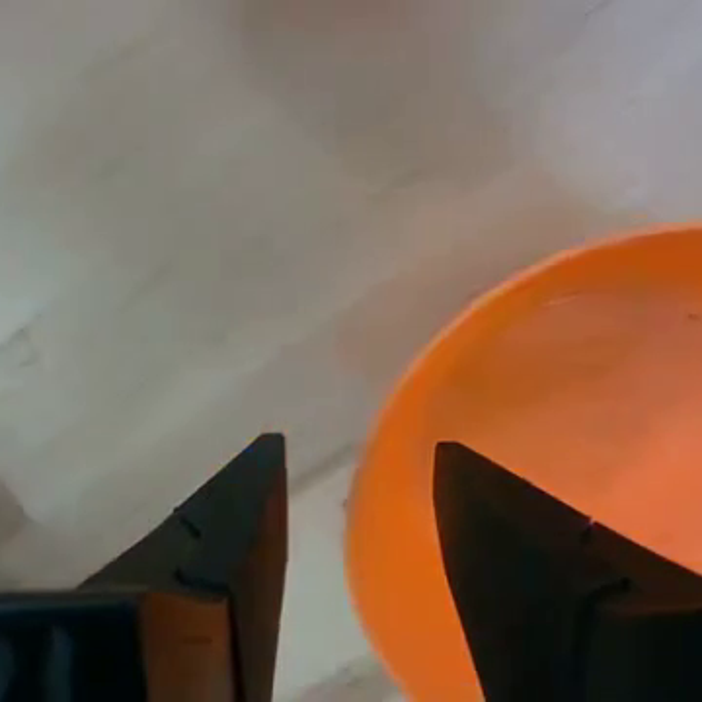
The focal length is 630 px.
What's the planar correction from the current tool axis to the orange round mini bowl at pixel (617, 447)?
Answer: 2.7 in to the right; 0.8 in down
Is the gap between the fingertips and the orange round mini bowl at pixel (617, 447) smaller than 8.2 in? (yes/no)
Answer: yes
